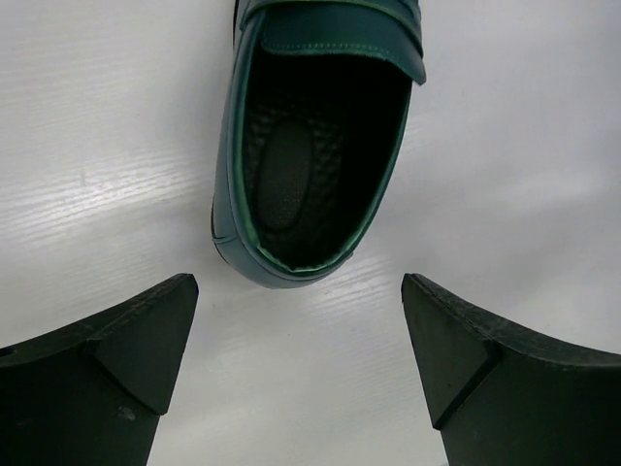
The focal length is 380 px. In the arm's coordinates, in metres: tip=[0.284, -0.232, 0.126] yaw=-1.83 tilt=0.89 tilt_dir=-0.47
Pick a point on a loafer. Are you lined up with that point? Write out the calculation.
Loafer: pixel (317, 159)
Where the gripper would land if lowered straight down: (287, 273)
Error right in the image ≈ 0.032 m
Error up in the image ≈ 0.063 m
Image right, in the arm's axes = (cos(yaw), sin(yaw)) = (cos(-1.83), sin(-1.83)) = (-0.256, -0.967)
Image up, in the arm's axes = (-sin(yaw), cos(yaw)) = (0.967, -0.256)
Move = error right * image right + error up * image up = 0.032 * (-0.256, -0.967) + 0.063 * (0.967, -0.256) = (0.053, -0.047) m
Target = tip + move = (0.284, -0.232) + (0.053, -0.047) = (0.337, -0.279) m
Distance to move = sqrt(0.053^2 + (-0.047)^2) = 0.071 m
Lined up (within 0.02 m)? 0.071 >= 0.02, so no
